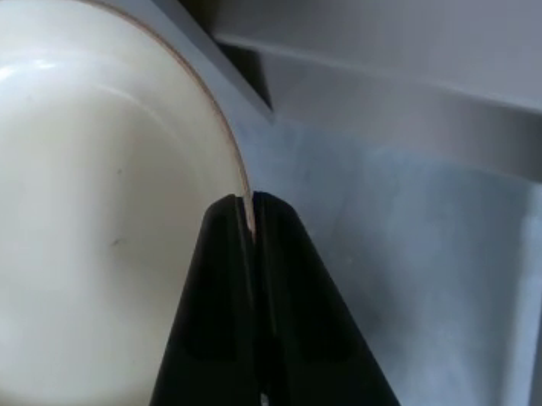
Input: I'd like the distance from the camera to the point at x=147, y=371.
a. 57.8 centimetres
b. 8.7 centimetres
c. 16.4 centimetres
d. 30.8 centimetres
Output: c. 16.4 centimetres
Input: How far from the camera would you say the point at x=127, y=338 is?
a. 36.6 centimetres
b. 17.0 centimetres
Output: b. 17.0 centimetres
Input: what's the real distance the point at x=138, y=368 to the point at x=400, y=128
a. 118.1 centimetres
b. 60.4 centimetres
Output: b. 60.4 centimetres
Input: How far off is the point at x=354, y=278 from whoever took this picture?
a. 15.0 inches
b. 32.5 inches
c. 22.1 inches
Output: b. 32.5 inches
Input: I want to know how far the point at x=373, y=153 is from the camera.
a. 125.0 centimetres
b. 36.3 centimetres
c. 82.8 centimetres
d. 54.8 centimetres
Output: c. 82.8 centimetres
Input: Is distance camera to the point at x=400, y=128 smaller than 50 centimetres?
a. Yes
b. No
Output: b. No
